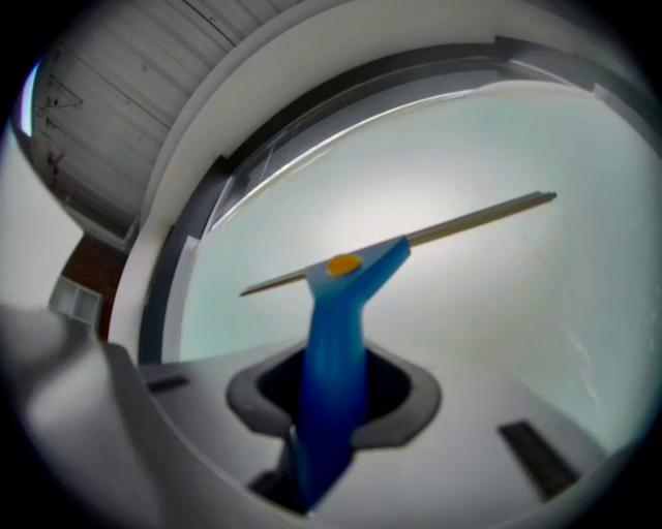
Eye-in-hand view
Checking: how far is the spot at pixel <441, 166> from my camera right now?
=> The spot at pixel <441, 166> sits about 13.2 cm away.
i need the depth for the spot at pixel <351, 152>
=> That's 21.6 cm.
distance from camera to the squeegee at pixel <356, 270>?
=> The camera is 10.0 cm from the squeegee at pixel <356, 270>.
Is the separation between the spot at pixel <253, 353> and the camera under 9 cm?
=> No.
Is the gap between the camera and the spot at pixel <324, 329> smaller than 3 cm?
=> No.
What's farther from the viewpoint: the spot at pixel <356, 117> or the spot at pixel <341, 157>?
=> The spot at pixel <356, 117> is the more distant one.
